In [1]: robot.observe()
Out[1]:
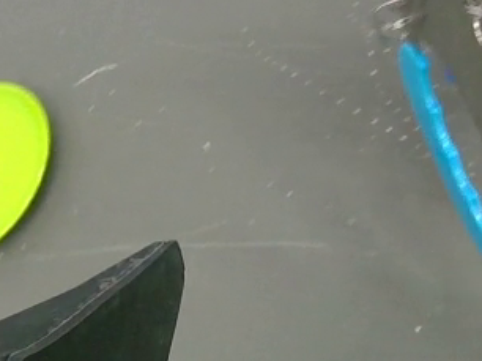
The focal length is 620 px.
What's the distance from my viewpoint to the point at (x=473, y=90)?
~8.8 in

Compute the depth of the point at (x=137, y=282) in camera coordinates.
~4.9 in

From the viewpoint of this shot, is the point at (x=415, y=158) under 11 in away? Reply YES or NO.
NO

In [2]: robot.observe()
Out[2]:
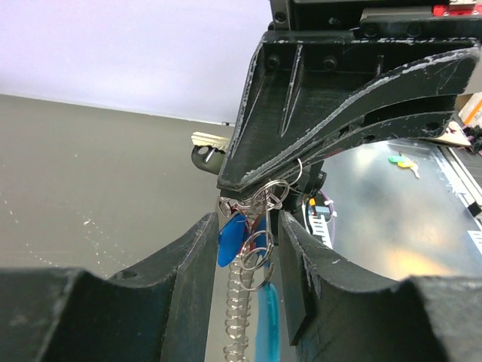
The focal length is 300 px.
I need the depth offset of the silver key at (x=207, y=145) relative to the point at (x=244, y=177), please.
~0.9 in

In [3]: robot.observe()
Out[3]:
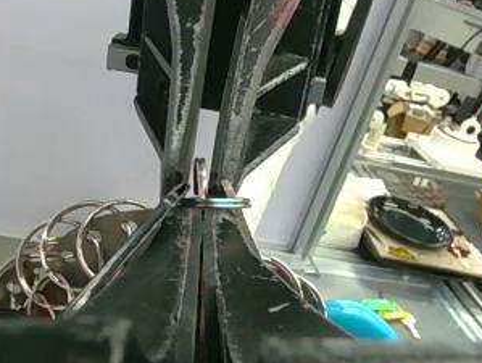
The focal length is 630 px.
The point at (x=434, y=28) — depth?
~41.0 in

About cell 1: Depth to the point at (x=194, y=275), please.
~16.5 in

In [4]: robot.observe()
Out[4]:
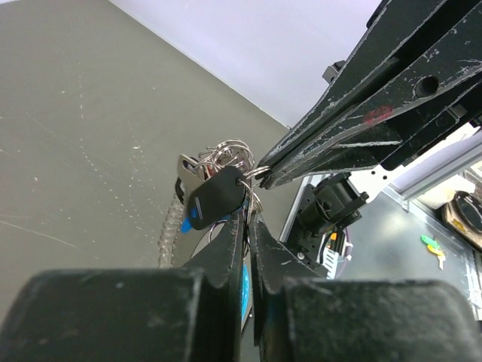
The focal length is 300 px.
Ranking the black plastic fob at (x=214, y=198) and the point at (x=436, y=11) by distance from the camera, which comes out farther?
the black plastic fob at (x=214, y=198)

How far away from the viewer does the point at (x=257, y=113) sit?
~29.3 in

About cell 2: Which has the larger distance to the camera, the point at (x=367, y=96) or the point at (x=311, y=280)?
the point at (x=367, y=96)

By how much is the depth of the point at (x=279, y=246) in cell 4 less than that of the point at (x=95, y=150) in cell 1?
15.7 in

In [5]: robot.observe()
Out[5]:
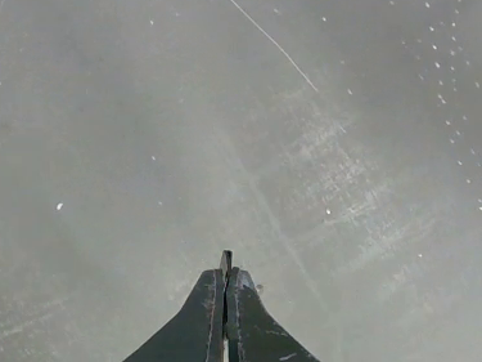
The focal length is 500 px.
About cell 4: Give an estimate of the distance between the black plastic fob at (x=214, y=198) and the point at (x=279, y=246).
~2.5 in

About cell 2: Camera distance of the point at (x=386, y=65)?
~5.4 in

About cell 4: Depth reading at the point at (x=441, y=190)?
~32.3 in

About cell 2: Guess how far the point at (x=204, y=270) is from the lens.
~4.0 in

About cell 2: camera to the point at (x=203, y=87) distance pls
~28.9 in

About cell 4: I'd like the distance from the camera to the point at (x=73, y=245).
~15.7 in

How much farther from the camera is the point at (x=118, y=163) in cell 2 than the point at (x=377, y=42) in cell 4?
18.9 in

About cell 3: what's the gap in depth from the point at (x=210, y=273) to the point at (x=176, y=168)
~2.6 in

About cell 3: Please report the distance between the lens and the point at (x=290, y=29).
~8.0 in

